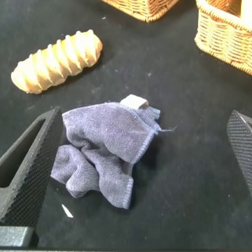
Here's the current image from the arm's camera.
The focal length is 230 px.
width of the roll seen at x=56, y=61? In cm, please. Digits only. 6
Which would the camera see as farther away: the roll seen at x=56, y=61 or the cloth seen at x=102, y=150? roll
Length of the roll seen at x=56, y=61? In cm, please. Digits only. 14
